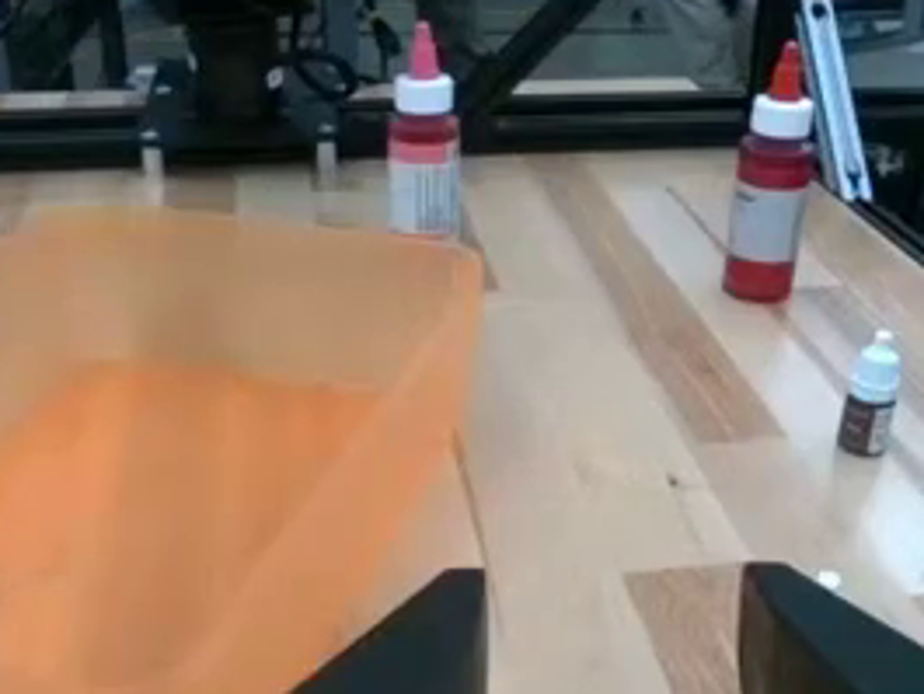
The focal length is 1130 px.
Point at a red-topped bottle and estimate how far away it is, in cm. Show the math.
Position in the image: (772, 151)
Edges: (755, 297), (793, 42)
Size in pixels = √((793 − 755)² + (297 − 42)²) = 258 px
True size ≈ 12.3 cm
Depth = focal length × true size ÷ size in pixels = 1130 × 12.3 ÷ 258 = 53.9 cm
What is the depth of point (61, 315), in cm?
47.3
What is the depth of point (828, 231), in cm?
66.3
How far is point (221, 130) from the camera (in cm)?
71.7
